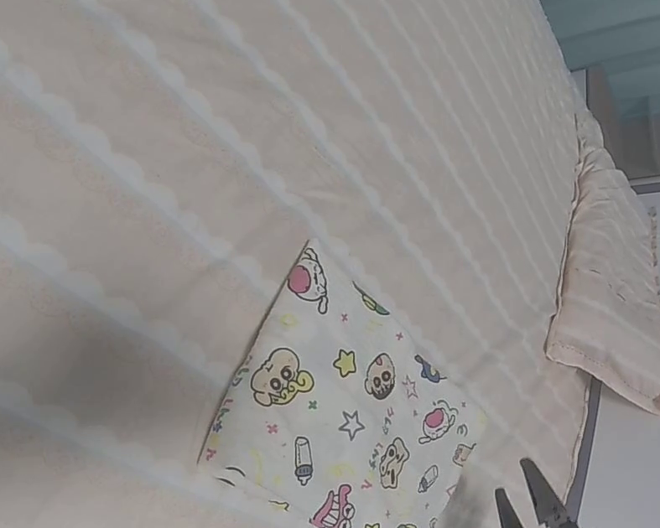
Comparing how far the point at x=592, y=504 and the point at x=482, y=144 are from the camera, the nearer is the point at x=482, y=144.
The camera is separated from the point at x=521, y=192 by 736 mm.
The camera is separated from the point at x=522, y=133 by 778 mm.
